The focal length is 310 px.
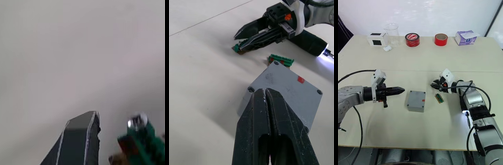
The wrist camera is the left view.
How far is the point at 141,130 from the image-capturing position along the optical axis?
0.11 meters

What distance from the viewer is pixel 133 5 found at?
0.594ft

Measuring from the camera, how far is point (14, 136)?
0.14 m

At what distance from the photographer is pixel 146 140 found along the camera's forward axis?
106 mm

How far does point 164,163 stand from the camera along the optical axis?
10.1 centimetres

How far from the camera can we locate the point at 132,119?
112mm

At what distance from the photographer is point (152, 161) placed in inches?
4.00

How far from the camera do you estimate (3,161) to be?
5.12 inches
